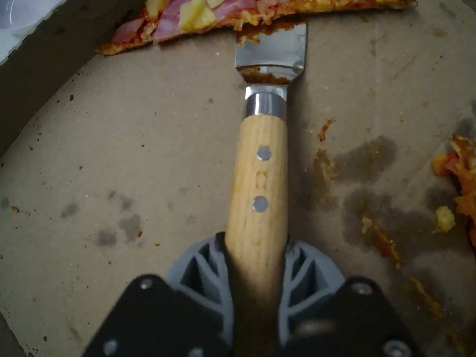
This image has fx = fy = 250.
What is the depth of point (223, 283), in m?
0.08
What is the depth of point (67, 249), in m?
0.14
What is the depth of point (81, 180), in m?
0.15
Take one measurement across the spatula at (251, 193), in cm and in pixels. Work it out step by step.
Physical span ≈ 2.4 cm
Endpoints: (231, 192), (287, 197)
Apparent span = sqrt((287 - 231)^2 + (197 - 192)^2) = 56 px
